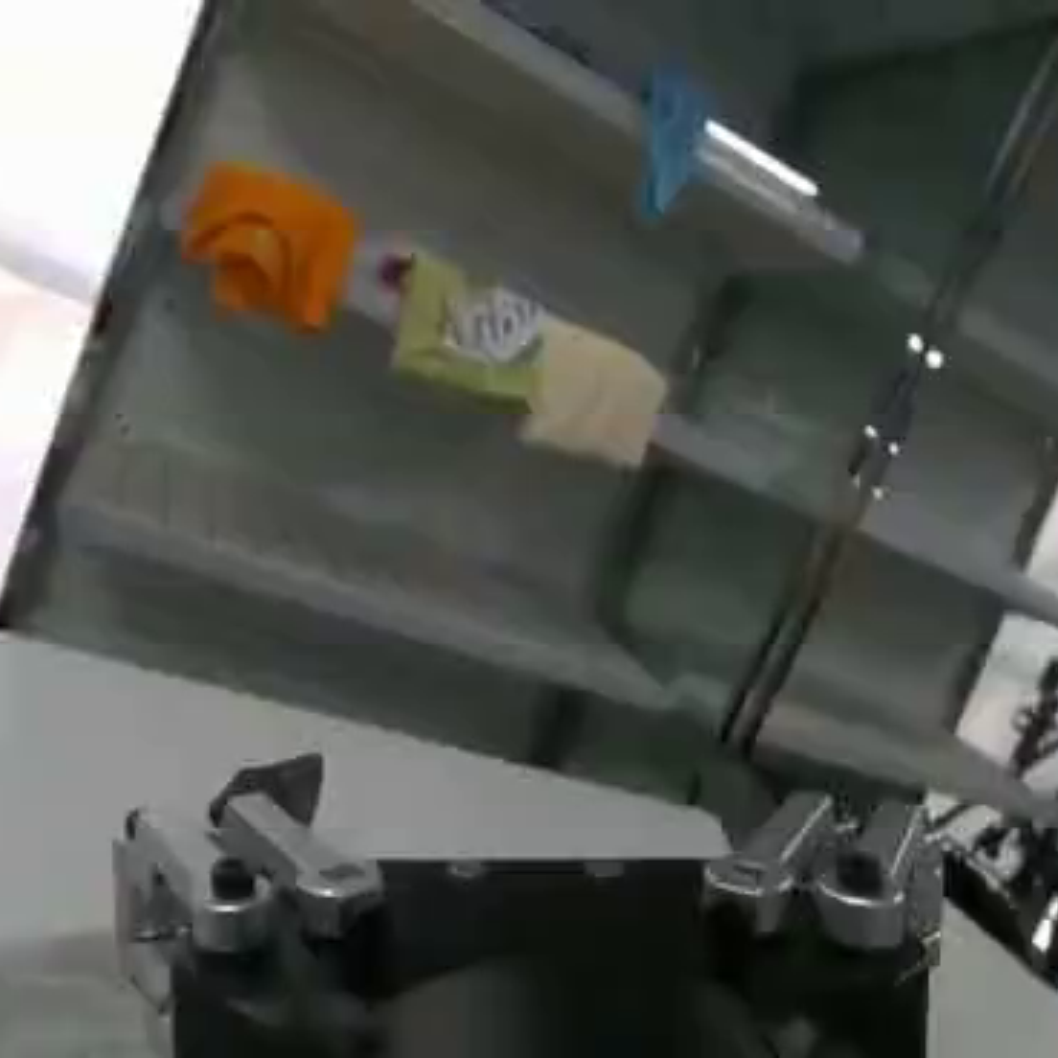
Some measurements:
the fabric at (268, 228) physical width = 185 millimeters
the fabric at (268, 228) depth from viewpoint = 1062 millimeters
